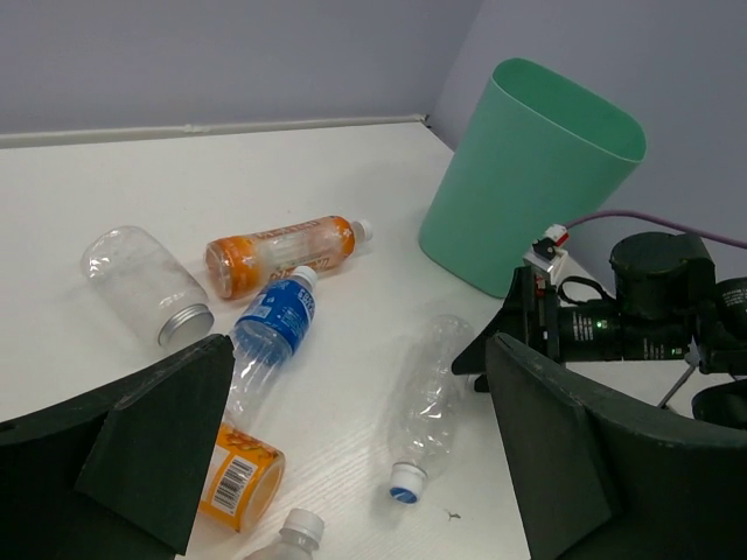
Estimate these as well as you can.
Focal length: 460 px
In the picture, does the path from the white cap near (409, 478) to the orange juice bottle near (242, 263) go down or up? up
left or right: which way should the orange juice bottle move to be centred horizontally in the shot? right
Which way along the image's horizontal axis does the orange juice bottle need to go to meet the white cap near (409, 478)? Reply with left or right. right
